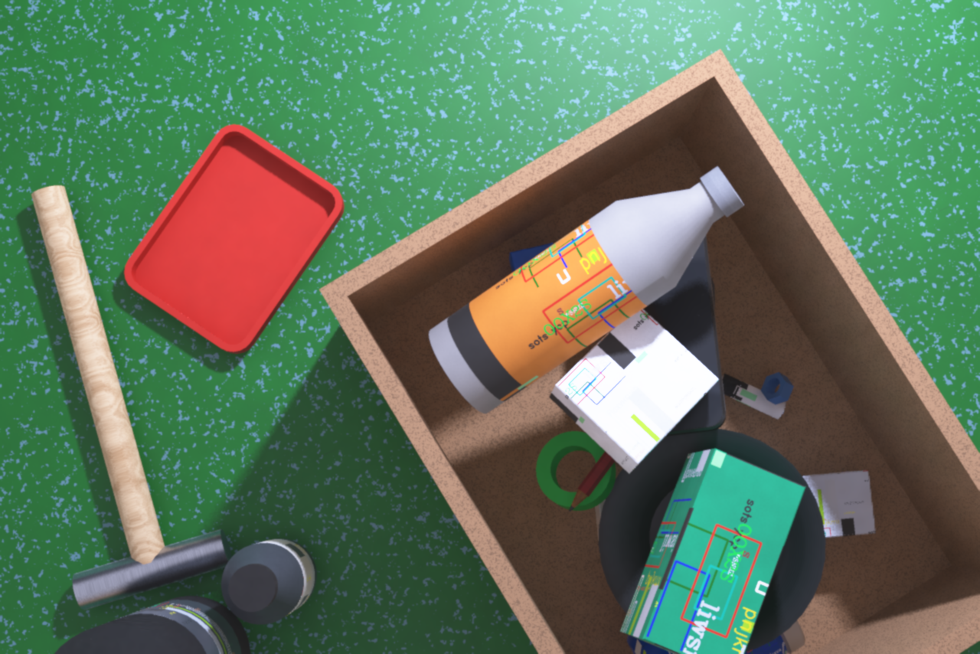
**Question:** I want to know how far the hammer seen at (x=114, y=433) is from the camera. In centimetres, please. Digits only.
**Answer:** 108.0

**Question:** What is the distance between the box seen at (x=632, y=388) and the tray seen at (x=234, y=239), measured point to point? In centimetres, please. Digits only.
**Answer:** 34.1

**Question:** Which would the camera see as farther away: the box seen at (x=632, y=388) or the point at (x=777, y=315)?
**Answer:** point at (x=777, y=315)

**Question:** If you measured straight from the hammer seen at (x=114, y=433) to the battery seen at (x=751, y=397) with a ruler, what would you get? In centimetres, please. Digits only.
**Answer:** 46.2

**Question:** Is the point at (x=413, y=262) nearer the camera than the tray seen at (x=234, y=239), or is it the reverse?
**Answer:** point at (x=413, y=262)

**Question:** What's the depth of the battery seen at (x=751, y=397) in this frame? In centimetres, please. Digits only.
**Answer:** 109.4

